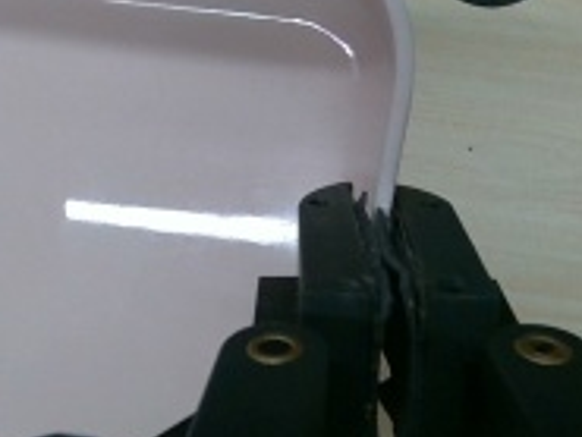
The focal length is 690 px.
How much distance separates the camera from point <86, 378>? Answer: Close to 17 centimeters.
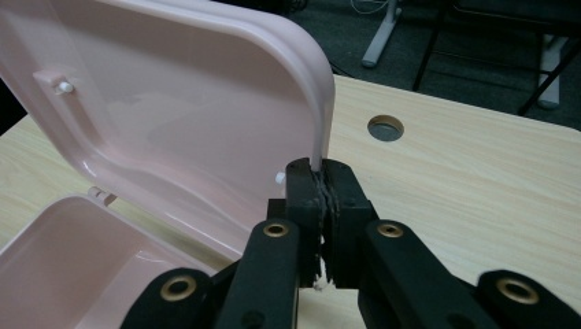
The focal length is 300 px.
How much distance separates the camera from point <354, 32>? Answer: Close to 156 centimeters.
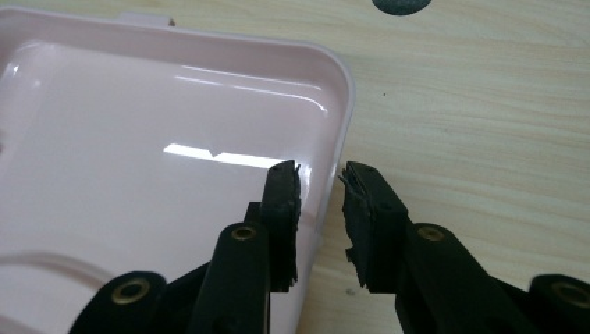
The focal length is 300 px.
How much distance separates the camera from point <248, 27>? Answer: Close to 25 centimeters.
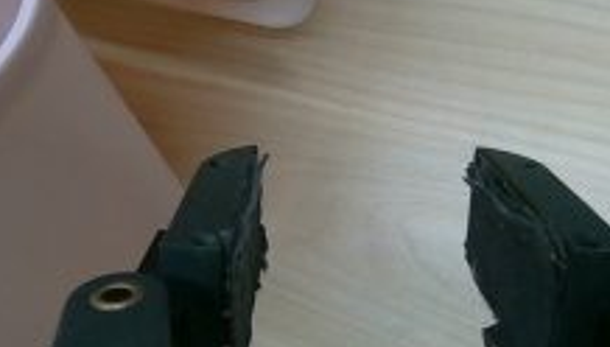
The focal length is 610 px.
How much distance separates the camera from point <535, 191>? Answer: Close to 8 centimeters.
